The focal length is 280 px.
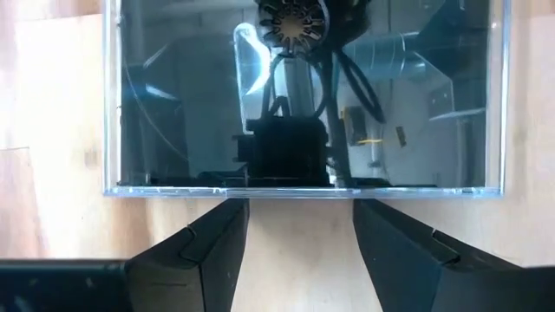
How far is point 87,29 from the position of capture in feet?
0.380

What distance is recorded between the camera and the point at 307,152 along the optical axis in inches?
4.32

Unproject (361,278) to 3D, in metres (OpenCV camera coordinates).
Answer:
(0.032, 0.047, 0.110)

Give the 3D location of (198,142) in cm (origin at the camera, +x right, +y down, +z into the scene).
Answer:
(-3.3, -0.6, 11.2)

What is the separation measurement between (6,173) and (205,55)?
9.9cm

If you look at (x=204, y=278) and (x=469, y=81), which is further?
(x=469, y=81)

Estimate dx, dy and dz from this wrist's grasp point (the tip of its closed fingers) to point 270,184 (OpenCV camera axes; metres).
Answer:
(-0.014, -0.009, 0.001)

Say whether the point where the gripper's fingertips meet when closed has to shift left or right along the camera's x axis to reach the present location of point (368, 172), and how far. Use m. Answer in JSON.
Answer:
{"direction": "right", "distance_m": 0.024}

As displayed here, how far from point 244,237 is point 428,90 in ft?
0.294

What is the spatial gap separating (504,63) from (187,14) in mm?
126

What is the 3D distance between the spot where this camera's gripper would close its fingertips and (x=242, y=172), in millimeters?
28

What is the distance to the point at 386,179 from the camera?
10.9 cm

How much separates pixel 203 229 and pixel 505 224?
4.44 inches

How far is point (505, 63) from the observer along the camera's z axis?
0.107 m

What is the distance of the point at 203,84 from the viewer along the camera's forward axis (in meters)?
0.112

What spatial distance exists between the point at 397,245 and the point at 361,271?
0.140ft

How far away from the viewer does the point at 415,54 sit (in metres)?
0.108

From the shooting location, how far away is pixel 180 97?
0.112 metres

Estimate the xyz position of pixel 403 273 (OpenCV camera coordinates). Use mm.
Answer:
(31, 29, 71)

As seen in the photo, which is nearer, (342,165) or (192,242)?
(192,242)

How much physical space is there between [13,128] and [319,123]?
12.9 centimetres

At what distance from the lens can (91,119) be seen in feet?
0.375

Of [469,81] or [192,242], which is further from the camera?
[469,81]

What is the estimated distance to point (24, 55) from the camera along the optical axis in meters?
0.118

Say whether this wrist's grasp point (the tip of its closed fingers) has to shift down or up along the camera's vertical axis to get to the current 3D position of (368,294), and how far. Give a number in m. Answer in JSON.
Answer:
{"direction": "down", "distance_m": 0.034}
